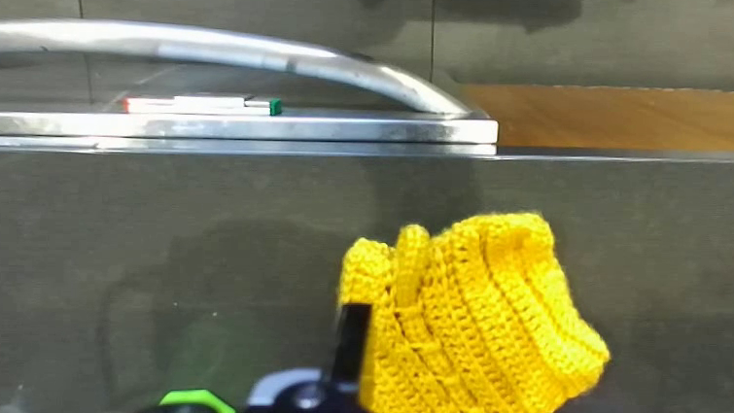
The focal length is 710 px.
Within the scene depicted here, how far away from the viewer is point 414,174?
1.487ft

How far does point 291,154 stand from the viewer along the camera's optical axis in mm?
454

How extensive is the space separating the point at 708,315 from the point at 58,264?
43.5cm

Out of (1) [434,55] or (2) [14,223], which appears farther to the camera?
(1) [434,55]

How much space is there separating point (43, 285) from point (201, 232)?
0.364ft

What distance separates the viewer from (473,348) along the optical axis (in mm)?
433

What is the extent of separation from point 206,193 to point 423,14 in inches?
34.53

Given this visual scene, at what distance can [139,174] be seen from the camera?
18.20 inches

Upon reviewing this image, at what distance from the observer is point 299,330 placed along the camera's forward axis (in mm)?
483

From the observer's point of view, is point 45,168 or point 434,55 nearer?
point 45,168

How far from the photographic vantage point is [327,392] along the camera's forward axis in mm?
118

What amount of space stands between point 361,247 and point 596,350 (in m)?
0.164

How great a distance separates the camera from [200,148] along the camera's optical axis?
0.460 metres

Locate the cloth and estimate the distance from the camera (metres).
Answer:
[480,315], 0.427 metres

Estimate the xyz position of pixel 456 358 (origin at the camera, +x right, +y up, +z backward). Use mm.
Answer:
(56, -95, -437)

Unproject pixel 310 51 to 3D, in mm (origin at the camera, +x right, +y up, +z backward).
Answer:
(-39, 110, -521)

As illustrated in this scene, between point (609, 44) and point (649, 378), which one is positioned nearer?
point (649, 378)

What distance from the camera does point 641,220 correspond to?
455 mm
